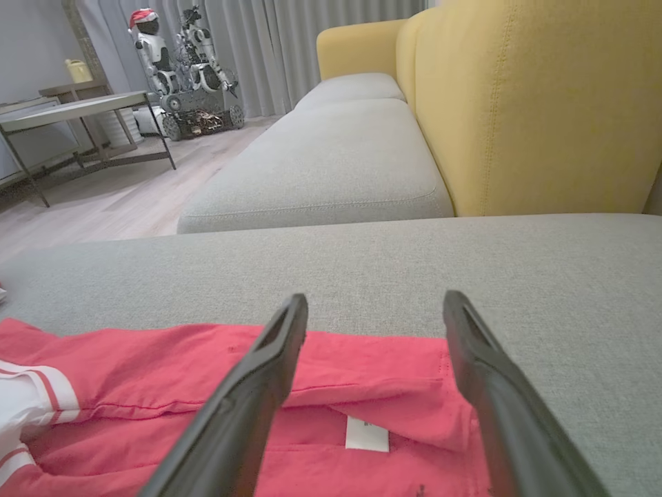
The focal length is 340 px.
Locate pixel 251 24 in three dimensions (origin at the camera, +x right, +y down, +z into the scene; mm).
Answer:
(-743, -2113, 3448)

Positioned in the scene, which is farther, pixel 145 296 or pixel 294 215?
pixel 294 215

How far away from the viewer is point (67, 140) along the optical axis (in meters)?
2.592

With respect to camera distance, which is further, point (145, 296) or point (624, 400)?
point (145, 296)

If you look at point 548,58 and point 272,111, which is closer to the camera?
point 548,58

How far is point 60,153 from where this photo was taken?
2.521 m

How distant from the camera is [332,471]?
17.9cm

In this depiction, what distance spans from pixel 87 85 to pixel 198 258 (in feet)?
10.134

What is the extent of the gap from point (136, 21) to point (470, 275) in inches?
156.36

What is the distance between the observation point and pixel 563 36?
1.403ft

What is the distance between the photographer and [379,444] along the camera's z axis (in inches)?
7.43

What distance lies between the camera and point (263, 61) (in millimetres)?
3583

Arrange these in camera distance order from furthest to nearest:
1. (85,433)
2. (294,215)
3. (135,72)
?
1. (135,72)
2. (294,215)
3. (85,433)

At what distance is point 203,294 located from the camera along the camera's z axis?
36.4 centimetres

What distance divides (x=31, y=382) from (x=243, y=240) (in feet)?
0.876

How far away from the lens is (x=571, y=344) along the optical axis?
233mm

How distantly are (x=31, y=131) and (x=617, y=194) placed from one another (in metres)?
3.026

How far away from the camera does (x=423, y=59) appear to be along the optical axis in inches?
45.28

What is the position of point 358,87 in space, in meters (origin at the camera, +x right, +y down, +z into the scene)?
(0.156, -0.894, 1.957)

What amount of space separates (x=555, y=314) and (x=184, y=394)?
11.60 inches

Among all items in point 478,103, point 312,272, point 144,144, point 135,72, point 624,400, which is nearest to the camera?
point 624,400

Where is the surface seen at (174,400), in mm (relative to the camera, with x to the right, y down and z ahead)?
(-109, 106, 241)

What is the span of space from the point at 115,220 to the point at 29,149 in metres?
1.130
